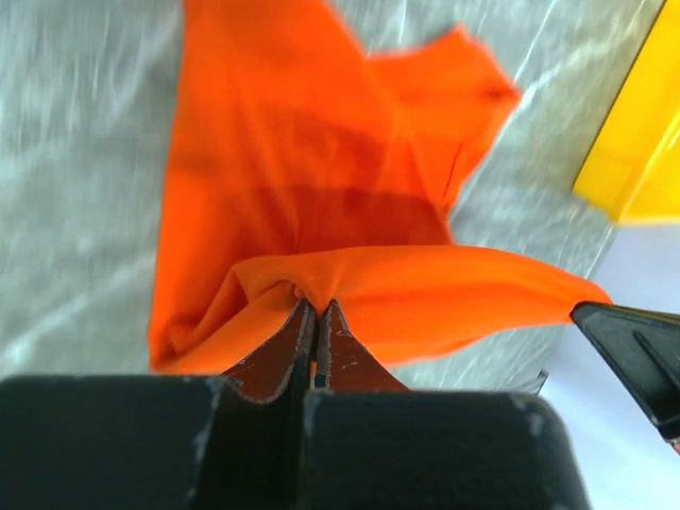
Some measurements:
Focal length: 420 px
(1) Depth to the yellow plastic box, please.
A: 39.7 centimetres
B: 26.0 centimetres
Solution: A
